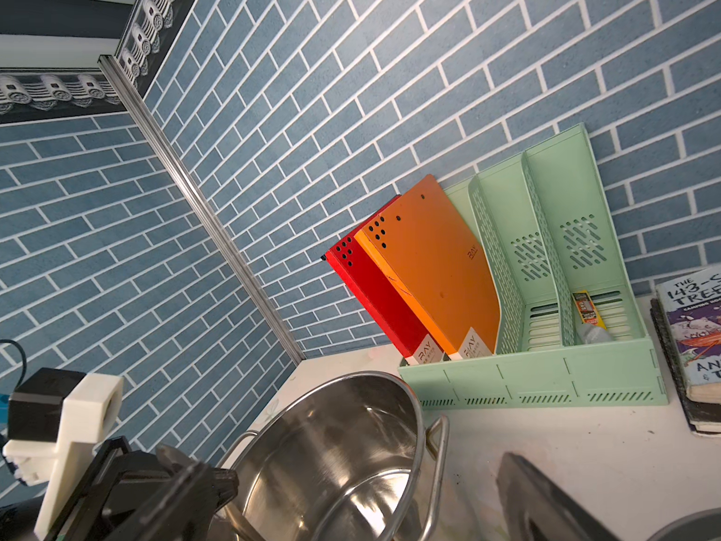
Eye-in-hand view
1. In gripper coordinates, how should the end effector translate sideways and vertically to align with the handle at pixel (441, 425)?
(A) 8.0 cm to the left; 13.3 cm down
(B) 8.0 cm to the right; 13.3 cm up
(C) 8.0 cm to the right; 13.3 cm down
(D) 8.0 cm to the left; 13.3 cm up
(C) 8.0 cm to the right; 13.3 cm down
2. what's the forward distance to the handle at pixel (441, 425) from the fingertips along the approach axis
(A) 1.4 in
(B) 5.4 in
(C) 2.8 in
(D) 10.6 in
(B) 5.4 in
